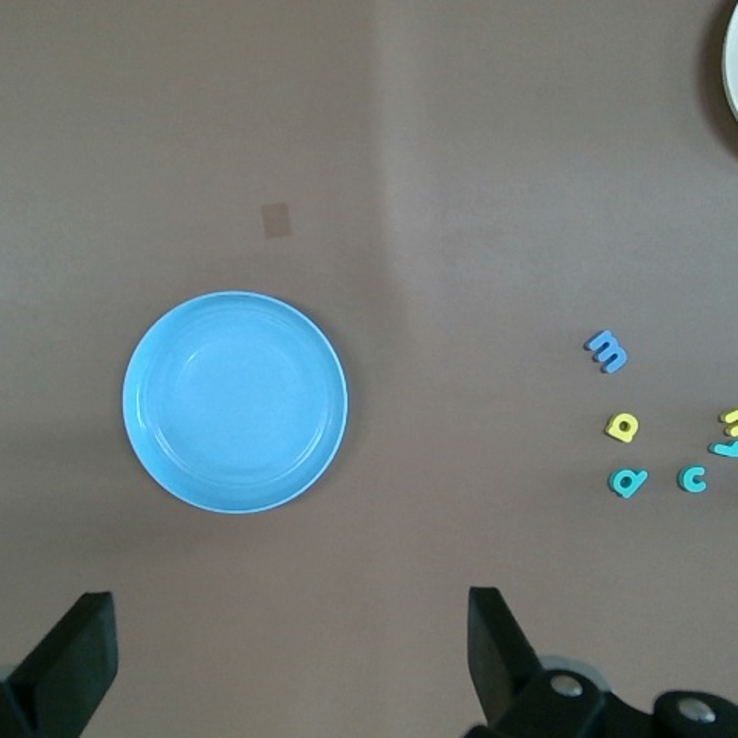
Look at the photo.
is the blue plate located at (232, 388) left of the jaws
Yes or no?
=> Yes
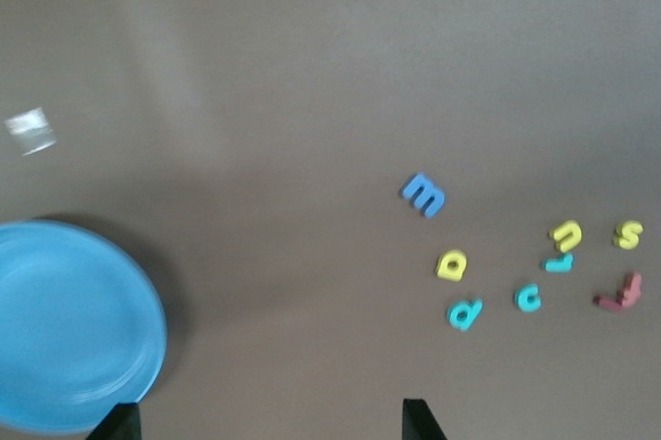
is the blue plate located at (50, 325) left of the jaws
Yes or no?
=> Yes
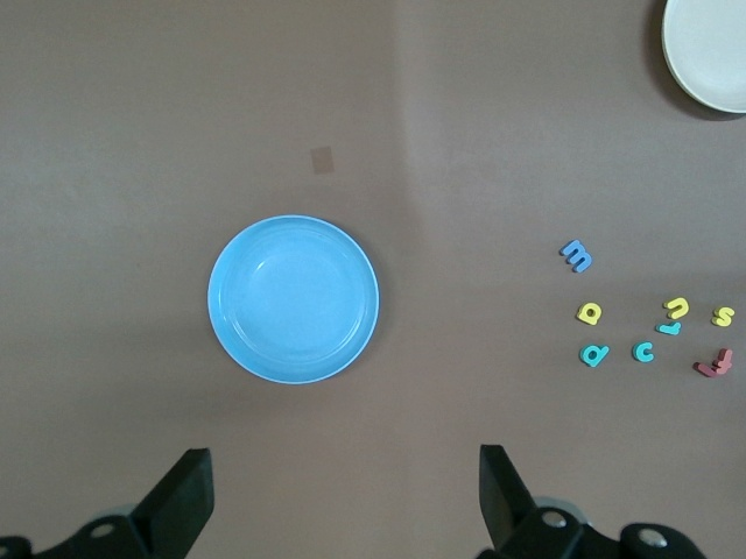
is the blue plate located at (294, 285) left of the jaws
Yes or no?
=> Yes
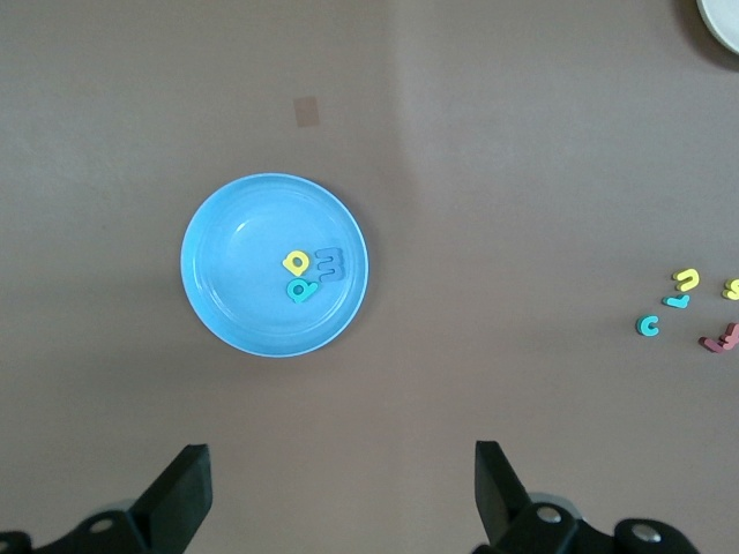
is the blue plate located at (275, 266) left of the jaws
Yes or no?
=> Yes
